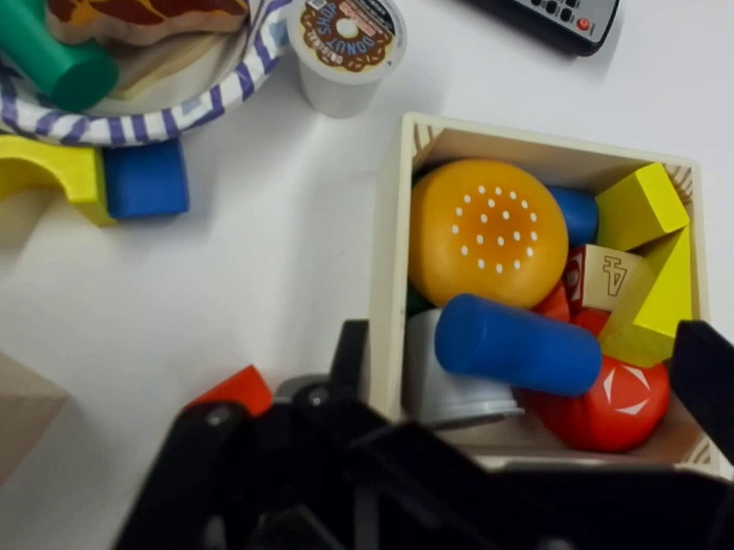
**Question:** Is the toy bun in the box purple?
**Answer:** No, the bun is orange with white dots.

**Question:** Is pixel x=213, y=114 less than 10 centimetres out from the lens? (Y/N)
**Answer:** N

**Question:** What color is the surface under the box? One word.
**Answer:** White

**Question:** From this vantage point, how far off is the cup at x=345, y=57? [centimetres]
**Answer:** 23.7

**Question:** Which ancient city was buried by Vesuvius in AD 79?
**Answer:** Pompeii

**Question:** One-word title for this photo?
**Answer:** Toys

